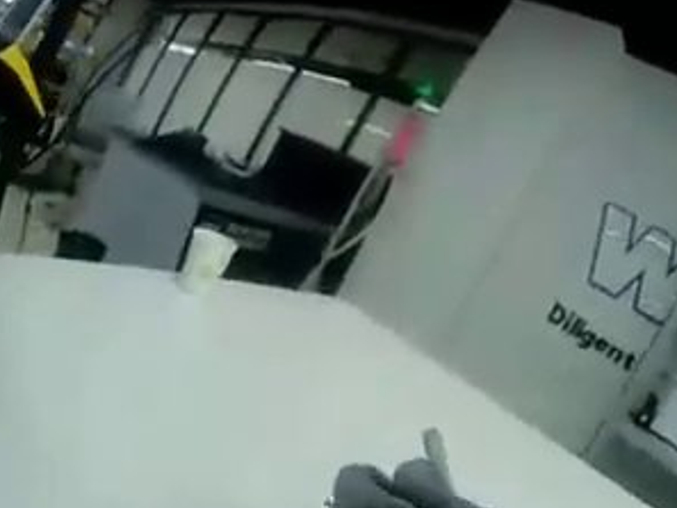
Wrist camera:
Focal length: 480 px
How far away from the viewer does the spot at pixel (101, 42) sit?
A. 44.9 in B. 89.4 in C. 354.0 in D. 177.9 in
D. 177.9 in
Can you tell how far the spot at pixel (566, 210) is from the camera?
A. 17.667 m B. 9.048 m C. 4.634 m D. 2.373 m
D. 2.373 m
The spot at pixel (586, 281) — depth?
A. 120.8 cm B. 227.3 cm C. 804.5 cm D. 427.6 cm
B. 227.3 cm
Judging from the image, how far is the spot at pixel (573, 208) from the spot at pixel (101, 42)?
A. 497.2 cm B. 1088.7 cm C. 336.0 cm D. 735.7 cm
A. 497.2 cm
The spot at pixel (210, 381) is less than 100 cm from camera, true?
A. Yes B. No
A. Yes
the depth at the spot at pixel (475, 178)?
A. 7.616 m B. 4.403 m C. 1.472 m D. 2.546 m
D. 2.546 m
